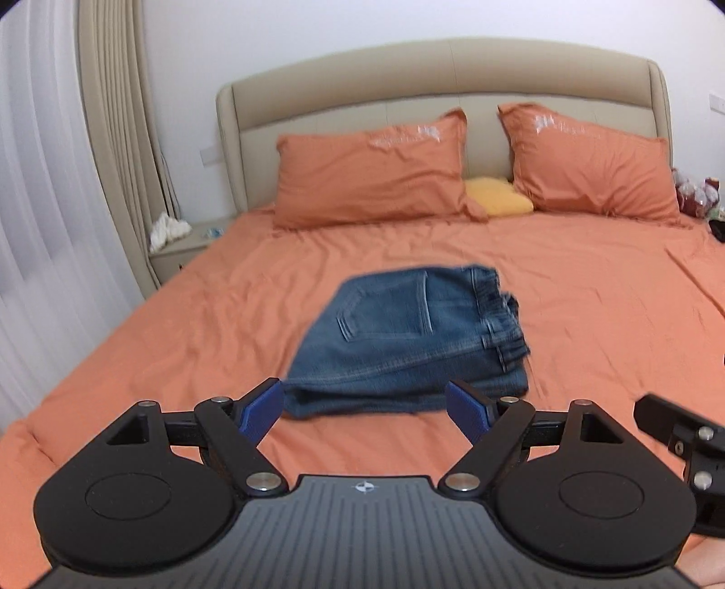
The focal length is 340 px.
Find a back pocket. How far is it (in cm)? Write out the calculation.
Position in the image: (391, 309)
Opposite edges: (338, 313), (427, 303)
Size in pixels = √((427 - 338)² + (313 - 303)²) = 90 px
True size ≈ 13.4 cm
Distance = focal length · true size / size in pixels = 340 · 13.4 / 90 = 50.6 cm
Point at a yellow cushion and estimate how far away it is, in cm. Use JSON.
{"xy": [497, 195], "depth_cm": 92.9}
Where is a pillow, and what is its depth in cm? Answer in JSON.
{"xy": [398, 172], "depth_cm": 92.7}
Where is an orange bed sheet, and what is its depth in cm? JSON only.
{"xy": [623, 303], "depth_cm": 48.8}
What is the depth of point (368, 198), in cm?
96.1
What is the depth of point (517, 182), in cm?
92.6
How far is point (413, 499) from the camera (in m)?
0.06
